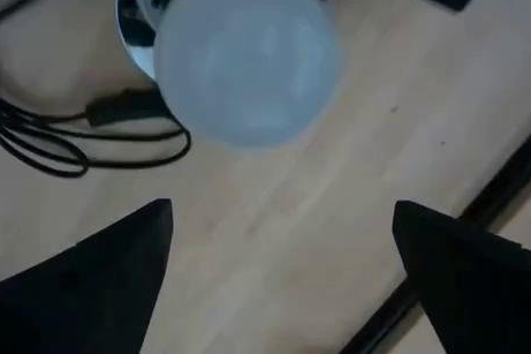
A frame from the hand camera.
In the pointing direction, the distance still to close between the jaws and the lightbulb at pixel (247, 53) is 2.1 cm.
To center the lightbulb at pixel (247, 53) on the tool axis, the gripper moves 1.0 cm left and 4.3 cm up.
